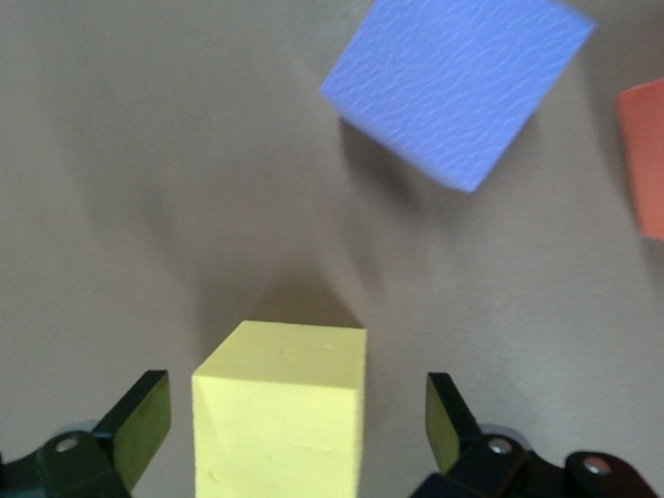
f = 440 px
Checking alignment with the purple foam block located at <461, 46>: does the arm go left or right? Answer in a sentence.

I'm going with right.

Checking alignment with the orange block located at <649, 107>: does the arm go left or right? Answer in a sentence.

I'm going with right.

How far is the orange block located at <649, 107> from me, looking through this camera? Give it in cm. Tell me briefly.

About 16.5 centimetres.

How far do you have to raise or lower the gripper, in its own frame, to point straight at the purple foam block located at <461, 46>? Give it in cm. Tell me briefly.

Target offset 12.2 centimetres up.

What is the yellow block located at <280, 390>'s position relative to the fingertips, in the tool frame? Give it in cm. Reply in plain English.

0.6 centimetres to the left, 0.5 centimetres up and 0.5 centimetres back from the fingertips.

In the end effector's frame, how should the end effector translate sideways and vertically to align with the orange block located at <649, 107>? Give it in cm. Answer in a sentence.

Aligning the claw with the orange block located at <649, 107> in the gripper frame takes 13.4 centimetres to the right and 10.9 centimetres up.

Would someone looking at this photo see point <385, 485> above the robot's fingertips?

No.

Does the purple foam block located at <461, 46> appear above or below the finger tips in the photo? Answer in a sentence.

In the photo, the purple foam block located at <461, 46> is above the finger tips.

